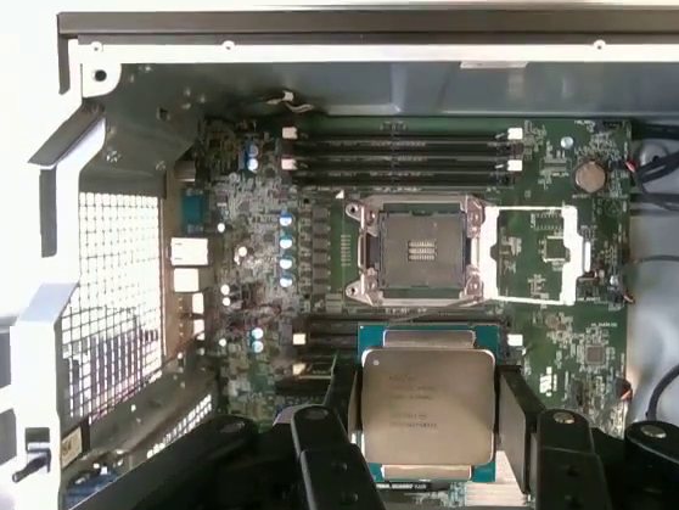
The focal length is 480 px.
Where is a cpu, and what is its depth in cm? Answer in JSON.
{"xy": [428, 403], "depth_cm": 15.4}
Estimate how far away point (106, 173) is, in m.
0.229
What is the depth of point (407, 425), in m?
0.155
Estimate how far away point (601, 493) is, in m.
0.080
